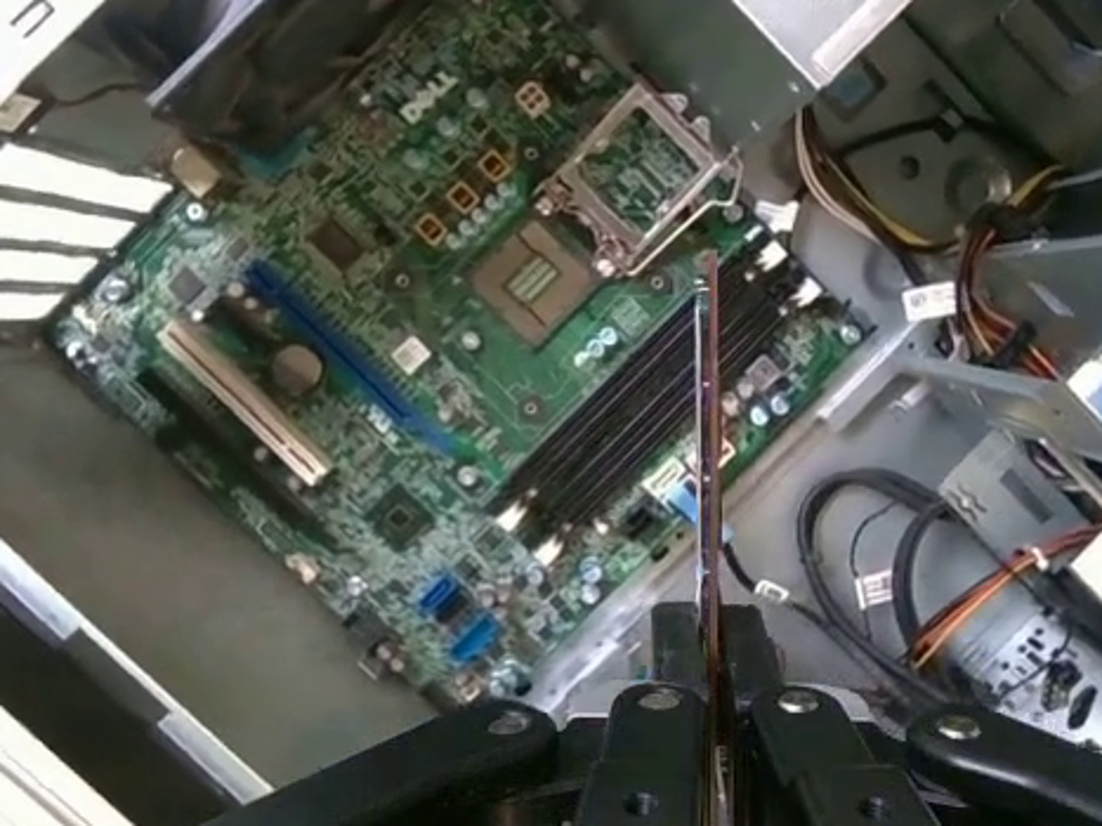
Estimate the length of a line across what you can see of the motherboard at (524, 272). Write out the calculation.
Actual size ≈ 24.9 cm
Edges: (257, 538), (686, 113)
Size in the image = √((686 - 257)² + (538 - 113)²) = 604 px
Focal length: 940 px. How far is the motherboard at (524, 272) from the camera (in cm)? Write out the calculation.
Distance = focal length · actual size / size in the image = 940 · 24.9 / 604 = 38.8 cm
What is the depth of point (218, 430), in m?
0.381
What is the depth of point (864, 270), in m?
0.409
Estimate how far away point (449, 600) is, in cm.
38.8
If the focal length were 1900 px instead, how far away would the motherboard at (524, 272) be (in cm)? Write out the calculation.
Distance = focal length · actual size / size in the image = 1900 · 24.9 / 604 = 78.3 cm
